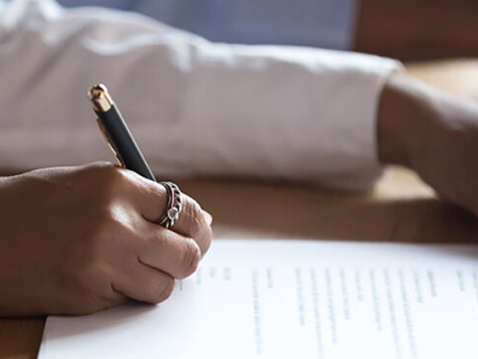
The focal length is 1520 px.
The photo places point (136, 201) at a depth of 619 mm.
In terms of distance to the camera, between point (42, 342) and point (240, 212) the larger belongs to point (240, 212).
The straight-line distance between point (42, 342) and the pen at (117, 132) is 93 mm.
Point (240, 212) lies at a distance from point (310, 286) of about 84 mm.
The pen at (117, 132) appears at a camera distance of 623 mm.
Point (310, 286) sits 630 mm from the camera.
